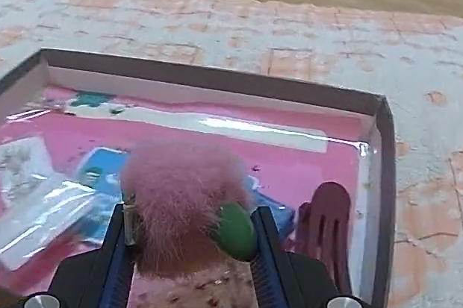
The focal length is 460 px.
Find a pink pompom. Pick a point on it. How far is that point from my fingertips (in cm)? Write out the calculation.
Where the fingertips would meet: at (195, 234), depth ~ 12.9 cm
Pink pompom: at (178, 183), depth ~ 10.9 cm
Forward = object depth - fingertip depth = 10.9 - 12.9 = -2.0 cm
Right of the fingertips ~ -0.4 cm
Down from the fingertips ~ -1.8 cm
Total distance = sqrt(forward**2 + right**2 + down**2) = sqrt((-2.0)**2 + (-0.4)**2 + (-1.8)**2) = 2.7 cm
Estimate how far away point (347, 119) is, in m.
0.33
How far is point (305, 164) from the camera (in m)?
0.31
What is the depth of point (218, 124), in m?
0.36
